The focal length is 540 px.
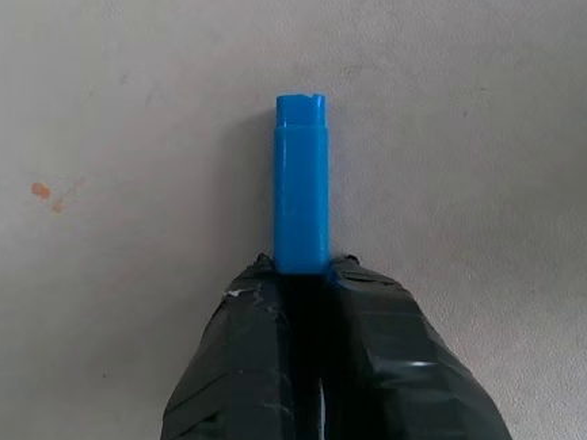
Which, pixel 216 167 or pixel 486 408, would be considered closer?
pixel 486 408

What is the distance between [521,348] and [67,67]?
0.337ft

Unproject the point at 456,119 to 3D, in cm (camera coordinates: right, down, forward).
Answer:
(2.9, -1.8, 10.0)

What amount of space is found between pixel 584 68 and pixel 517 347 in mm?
51

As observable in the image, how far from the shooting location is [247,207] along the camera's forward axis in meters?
0.102

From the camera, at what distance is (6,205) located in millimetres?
107

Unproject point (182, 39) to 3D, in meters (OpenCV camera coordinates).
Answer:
(-0.022, -0.035, 0.104)

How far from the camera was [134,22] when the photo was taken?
0.343ft

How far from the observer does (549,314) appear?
9.8 cm

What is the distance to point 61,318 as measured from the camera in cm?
10.6

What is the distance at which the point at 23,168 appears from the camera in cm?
10.7

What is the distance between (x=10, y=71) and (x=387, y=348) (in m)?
0.094

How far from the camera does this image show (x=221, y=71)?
0.338 ft

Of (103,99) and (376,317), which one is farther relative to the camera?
(103,99)

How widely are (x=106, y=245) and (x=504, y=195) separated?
7.6 centimetres

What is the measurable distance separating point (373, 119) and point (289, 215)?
25mm

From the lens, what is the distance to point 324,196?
9.3cm

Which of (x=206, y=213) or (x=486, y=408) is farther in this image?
(x=206, y=213)

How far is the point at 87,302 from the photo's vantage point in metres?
0.105

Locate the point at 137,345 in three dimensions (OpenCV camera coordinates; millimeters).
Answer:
(-31, 25, 104)

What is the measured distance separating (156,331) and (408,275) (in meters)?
0.050
